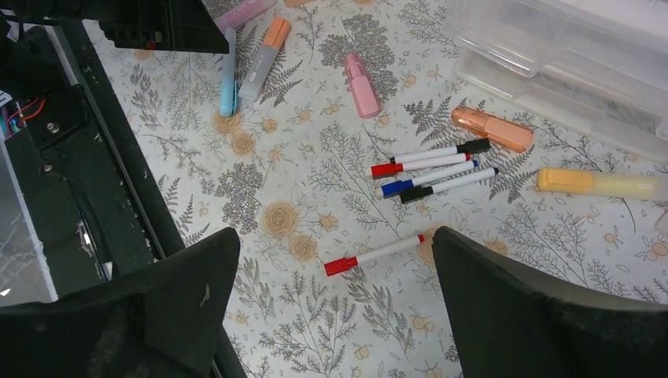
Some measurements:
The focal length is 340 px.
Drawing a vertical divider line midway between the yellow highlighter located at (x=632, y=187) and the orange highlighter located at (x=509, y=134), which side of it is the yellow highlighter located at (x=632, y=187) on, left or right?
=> Right.
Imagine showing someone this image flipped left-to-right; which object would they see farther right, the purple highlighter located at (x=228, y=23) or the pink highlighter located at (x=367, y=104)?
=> The purple highlighter.
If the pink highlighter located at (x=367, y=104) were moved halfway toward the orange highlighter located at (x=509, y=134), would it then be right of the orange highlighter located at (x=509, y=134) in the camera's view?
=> No.
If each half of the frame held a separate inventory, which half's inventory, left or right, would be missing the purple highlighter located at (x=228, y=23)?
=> Right.
